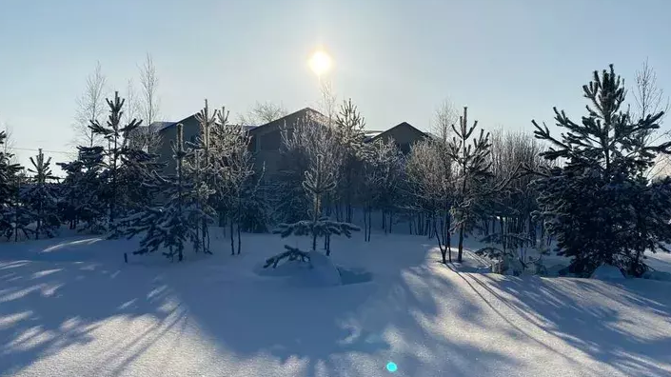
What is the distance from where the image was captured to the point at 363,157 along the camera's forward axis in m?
30.0

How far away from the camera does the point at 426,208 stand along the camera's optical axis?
2339 centimetres

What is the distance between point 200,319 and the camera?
823 cm

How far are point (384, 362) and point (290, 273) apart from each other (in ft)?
21.3

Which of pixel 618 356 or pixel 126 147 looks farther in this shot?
pixel 126 147

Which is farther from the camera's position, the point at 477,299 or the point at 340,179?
the point at 340,179

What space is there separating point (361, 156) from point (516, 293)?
19.8 meters

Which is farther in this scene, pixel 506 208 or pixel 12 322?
pixel 506 208

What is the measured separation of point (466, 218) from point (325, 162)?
17.1 ft

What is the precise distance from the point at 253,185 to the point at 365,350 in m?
19.7

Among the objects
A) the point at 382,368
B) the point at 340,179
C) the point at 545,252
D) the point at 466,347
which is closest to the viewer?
the point at 382,368

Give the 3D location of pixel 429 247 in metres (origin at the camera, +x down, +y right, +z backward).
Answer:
(2.58, 4.13, -22.19)

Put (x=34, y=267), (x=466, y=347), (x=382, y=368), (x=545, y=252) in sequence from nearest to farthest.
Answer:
1. (x=382, y=368)
2. (x=466, y=347)
3. (x=34, y=267)
4. (x=545, y=252)

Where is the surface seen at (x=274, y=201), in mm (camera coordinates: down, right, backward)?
(769, -3512, -29529)

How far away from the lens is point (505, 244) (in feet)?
62.0

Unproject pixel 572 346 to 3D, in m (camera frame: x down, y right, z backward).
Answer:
(2.17, 3.26, -6.87)

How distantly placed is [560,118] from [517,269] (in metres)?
4.20

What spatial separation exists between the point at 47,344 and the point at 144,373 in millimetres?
1849

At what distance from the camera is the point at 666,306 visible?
934cm

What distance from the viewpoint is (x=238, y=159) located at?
70.3ft

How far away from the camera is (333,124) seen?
29.2 m

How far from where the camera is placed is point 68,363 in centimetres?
557

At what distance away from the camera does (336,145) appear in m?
25.7
